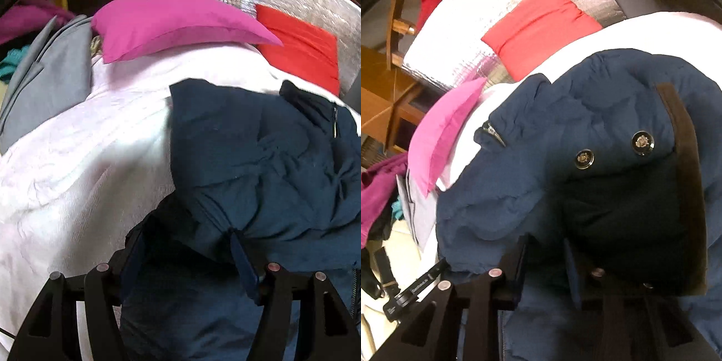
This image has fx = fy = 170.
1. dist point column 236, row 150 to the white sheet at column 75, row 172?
Approx. 16.1 centimeters.
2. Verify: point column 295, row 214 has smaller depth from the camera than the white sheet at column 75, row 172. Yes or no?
Yes.
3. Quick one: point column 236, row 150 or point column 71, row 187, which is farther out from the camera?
Point column 71, row 187.
